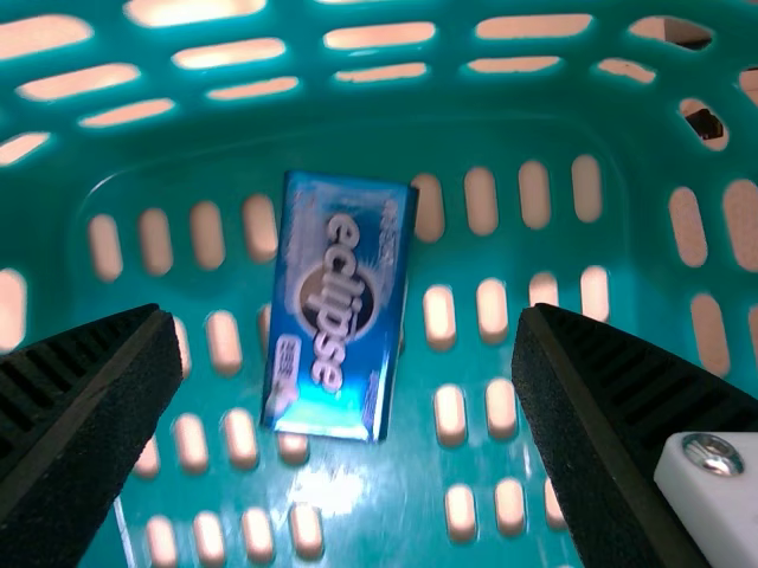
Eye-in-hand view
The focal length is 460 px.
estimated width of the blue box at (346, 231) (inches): 1.5
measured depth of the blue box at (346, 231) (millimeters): 133
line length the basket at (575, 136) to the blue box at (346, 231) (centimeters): 8.4
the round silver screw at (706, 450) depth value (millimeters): 63
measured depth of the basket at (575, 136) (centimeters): 15.2
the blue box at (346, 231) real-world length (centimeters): 7.6
